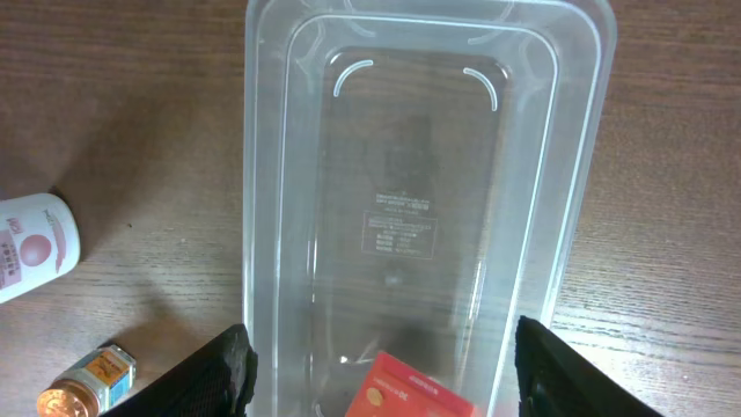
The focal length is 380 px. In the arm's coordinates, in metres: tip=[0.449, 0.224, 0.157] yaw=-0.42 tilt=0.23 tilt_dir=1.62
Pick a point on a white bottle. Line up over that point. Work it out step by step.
White bottle: at (39, 236)
Going straight down, the gripper lands at: (393, 206)
Offset right in the picture ≈ -0.236 m
Offset up in the picture ≈ -0.022 m
Picture right, in the arm's axes = (cos(yaw), sin(yaw)) = (cos(-0.42), sin(-0.42)) = (0.913, -0.408)
Picture up, in the arm's axes = (-sin(yaw), cos(yaw)) = (0.408, 0.913)
Move = offset right * picture right + offset up * picture up = -0.236 * (0.913, -0.408) + (-0.022) * (0.408, 0.913) = (-0.224, 0.076) m
New position = tip + move = (0.449, 0.224) + (-0.224, 0.076) = (0.225, 0.300) m
Distance to move = sqrt((-0.224)^2 + 0.076^2) = 0.237 m
Lined up before moving (within 0.02 m)? 0.237 >= 0.02, so no
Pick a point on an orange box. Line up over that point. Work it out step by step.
Orange box: at (397, 394)
Going straight down, the gripper lands at: (393, 206)
Offset right in the picture ≈ 0.008 m
Offset up in the picture ≈ -0.097 m
Picture right, in the arm's axes = (cos(yaw), sin(yaw)) = (cos(-0.42), sin(-0.42)) = (0.913, -0.408)
Picture up, in the arm's axes = (-sin(yaw), cos(yaw)) = (0.408, 0.913)
Move = offset right * picture right + offset up * picture up = 0.008 * (0.913, -0.408) + (-0.097) * (0.408, 0.913) = (-0.032, -0.092) m
New position = tip + move = (0.449, 0.224) + (-0.032, -0.092) = (0.417, 0.132) m
Distance to move = sqrt((-0.032)^2 + (-0.092)^2) = 0.097 m
Lined up before moving (within 0.02 m)? 0.097 >= 0.02, so no
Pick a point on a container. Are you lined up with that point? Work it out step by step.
Container: at (423, 100)
Going straight down, the gripper lands at: (393, 206)
Offset right in the picture ≈ 0.017 m
Offset up in the picture ≈ 0.069 m
Picture right, in the arm's axes = (cos(yaw), sin(yaw)) = (cos(-0.42), sin(-0.42)) = (0.913, -0.408)
Picture up, in the arm's axes = (-sin(yaw), cos(yaw)) = (0.408, 0.913)
Move = offset right * picture right + offset up * picture up = 0.017 * (0.913, -0.408) + 0.069 * (0.408, 0.913) = (0.044, 0.056) m
New position = tip + move = (0.449, 0.224) + (0.044, 0.056) = (0.493, 0.280) m
Distance to move = sqrt(0.044^2 + 0.056^2) = 0.071 m
Lined up (within 0.02 m)? 0.071 >= 0.02, so no
